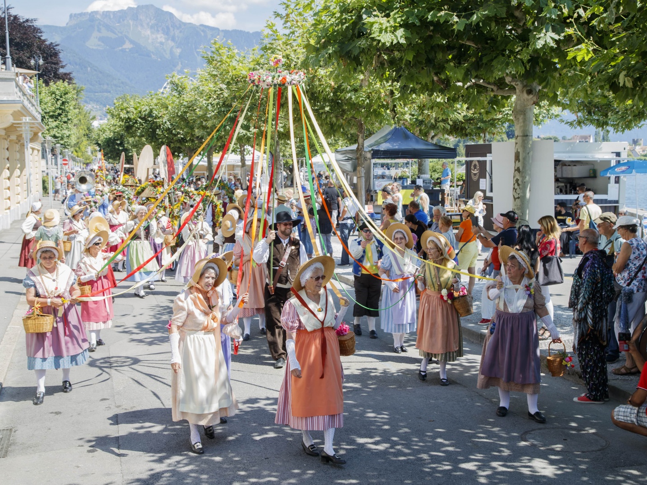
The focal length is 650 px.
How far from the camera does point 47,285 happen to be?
6970mm

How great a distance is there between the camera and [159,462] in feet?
17.9

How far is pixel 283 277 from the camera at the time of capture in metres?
8.25

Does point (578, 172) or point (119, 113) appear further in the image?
point (119, 113)

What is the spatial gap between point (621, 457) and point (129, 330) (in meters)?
7.20

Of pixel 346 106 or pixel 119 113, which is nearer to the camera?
pixel 346 106

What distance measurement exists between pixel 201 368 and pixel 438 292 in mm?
3109

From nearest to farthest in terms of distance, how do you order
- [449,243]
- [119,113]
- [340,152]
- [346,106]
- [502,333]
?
[502,333] < [449,243] < [346,106] < [340,152] < [119,113]

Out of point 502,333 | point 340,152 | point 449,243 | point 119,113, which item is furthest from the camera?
point 119,113

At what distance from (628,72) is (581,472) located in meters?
3.70

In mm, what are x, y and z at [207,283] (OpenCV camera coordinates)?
(-1025, 366, 5788)

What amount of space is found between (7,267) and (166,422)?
1095cm

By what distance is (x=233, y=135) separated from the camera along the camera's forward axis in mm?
8637

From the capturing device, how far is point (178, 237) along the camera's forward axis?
46.5ft

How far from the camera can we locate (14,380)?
790 centimetres

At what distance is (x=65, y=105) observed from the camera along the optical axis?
50.4 metres

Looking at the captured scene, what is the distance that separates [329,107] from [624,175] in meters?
8.90

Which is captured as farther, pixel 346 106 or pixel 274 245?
pixel 346 106

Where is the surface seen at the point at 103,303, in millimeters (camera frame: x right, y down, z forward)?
(-2991, 834, 8900)

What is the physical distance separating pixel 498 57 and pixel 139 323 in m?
6.81

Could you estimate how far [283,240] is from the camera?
27.0ft

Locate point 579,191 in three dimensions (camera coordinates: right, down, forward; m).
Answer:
(7.81, -1.55, 19.88)

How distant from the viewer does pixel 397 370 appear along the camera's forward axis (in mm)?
8138
